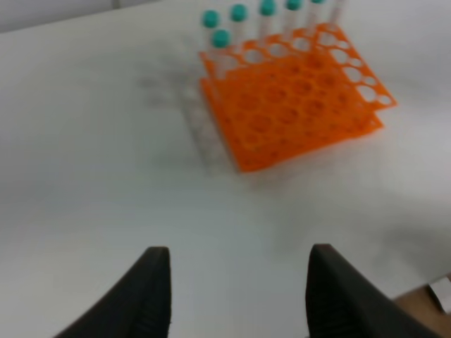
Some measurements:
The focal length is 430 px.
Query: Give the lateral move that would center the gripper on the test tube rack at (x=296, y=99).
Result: 83 millimeters to the right
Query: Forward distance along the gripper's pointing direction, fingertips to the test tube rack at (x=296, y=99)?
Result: about 423 millimeters
